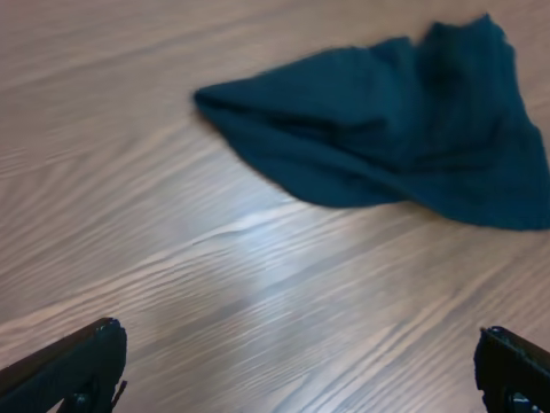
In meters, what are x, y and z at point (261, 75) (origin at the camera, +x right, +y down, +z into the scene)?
(-0.014, -0.140, 0.400)

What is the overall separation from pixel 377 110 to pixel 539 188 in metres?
0.219

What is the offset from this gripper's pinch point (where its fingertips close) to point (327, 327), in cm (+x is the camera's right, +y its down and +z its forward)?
(4.5, 8.6, 27.1)

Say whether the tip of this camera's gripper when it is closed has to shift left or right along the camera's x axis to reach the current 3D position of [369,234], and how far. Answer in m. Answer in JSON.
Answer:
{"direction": "right", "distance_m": 0.094}

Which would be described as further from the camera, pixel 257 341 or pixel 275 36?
pixel 275 36

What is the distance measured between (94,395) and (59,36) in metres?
0.420

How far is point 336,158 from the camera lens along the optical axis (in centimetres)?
39.0

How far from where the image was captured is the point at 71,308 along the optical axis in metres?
0.348

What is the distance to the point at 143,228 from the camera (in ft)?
1.205

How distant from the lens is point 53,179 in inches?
14.50

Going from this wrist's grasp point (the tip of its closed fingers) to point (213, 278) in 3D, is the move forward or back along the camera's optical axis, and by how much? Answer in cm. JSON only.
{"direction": "forward", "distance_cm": 27.0}

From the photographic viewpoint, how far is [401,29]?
0.442 metres

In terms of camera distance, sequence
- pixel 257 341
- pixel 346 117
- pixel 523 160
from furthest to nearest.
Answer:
pixel 523 160
pixel 346 117
pixel 257 341

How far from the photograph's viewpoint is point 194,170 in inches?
15.08

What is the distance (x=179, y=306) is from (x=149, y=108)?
0.201m

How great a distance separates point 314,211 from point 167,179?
15.1 cm

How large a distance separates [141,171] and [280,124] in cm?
14.7

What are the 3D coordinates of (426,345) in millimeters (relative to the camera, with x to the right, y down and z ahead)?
(157, 144, 372)

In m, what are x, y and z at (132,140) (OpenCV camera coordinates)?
(-0.142, -0.066, 0.383)

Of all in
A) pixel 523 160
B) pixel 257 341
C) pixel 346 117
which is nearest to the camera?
pixel 257 341

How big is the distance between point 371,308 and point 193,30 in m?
0.353

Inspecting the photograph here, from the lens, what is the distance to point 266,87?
385 millimetres

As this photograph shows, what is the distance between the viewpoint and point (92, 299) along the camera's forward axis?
35.0cm

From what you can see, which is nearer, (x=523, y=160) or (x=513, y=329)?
(x=513, y=329)

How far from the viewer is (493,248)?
1.311 feet

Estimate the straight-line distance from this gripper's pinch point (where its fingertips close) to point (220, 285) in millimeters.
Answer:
279
